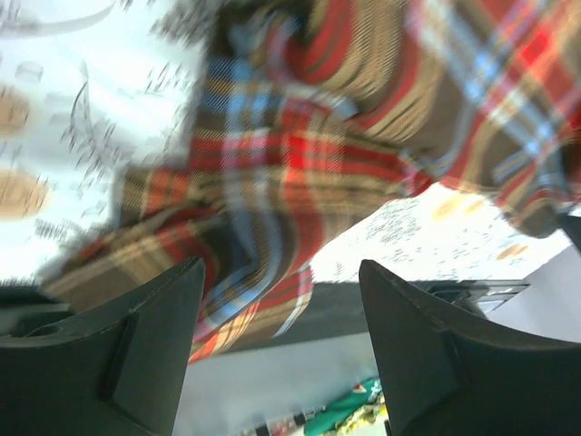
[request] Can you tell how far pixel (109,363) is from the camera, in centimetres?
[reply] 7.0 cm
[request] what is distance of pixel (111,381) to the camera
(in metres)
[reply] 0.071 m
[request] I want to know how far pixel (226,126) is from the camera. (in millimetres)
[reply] 158 mm
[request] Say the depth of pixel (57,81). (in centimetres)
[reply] 12.4 cm
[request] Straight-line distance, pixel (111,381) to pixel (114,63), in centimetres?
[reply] 10.8 cm
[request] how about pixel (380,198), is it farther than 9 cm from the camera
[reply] yep
